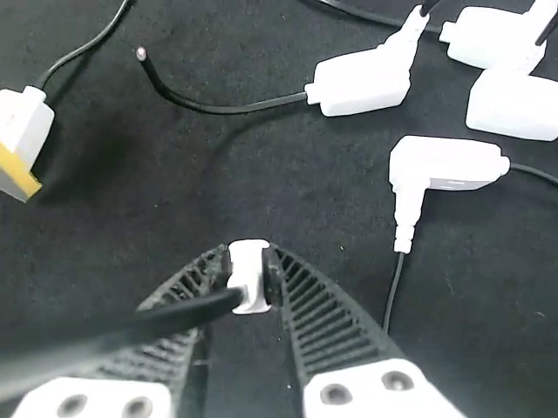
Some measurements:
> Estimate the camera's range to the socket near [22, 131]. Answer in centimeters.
21.5 centimeters.
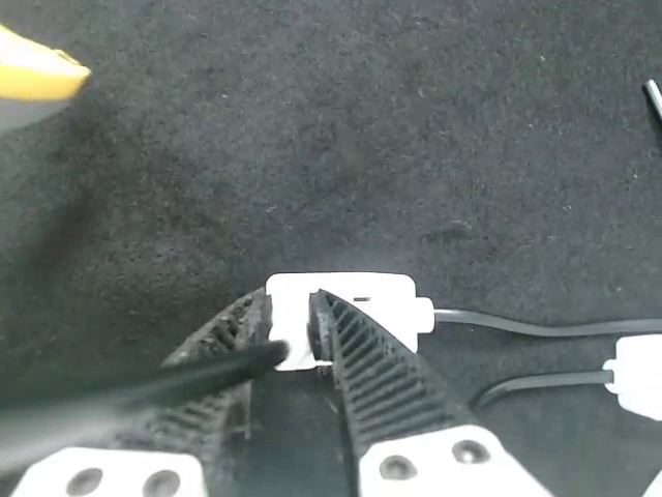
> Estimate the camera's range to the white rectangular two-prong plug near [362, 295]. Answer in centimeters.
14.6 centimeters.
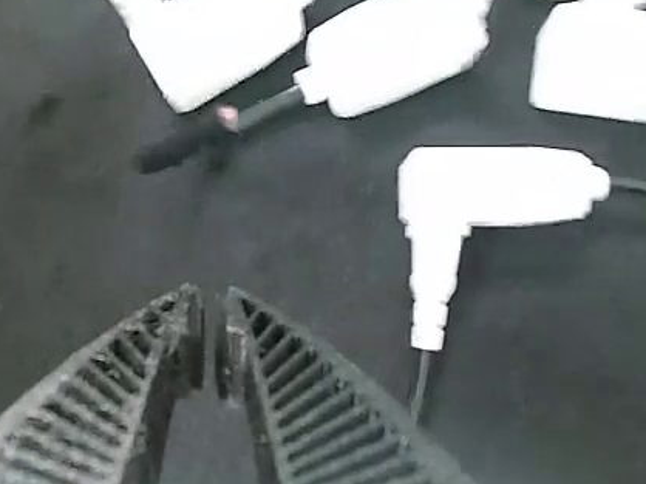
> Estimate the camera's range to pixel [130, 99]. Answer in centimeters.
22.9 centimeters.
